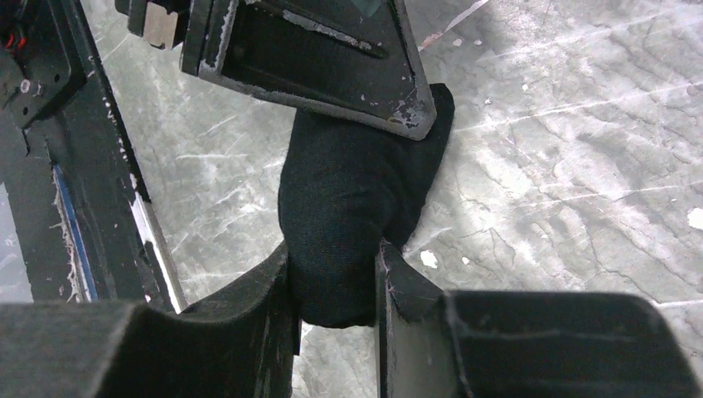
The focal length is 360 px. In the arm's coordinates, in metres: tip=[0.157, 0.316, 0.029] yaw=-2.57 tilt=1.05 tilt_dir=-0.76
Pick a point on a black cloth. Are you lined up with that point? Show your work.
Black cloth: pixel (357, 176)
Going straight down, the gripper lands at: (362, 242)
Gap right in the image: about 0.015 m
Gap up in the image: about 0.022 m
Image right, in the arm's axes = (cos(yaw), sin(yaw)) = (cos(-2.57), sin(-2.57)) = (-0.841, -0.541)
Image up, in the arm's axes = (-sin(yaw), cos(yaw)) = (0.541, -0.841)
Move = gap right * image right + gap up * image up = 0.015 * (-0.841, -0.541) + 0.022 * (0.541, -0.841) = (-0.001, -0.027) m
Goal = tip + move = (0.157, 0.316) + (-0.001, -0.027) = (0.156, 0.289) m
Distance to move = sqrt((-0.001)^2 + (-0.027)^2) = 0.027 m
Lined up (within 0.02 m)? 0.027 >= 0.02, so no
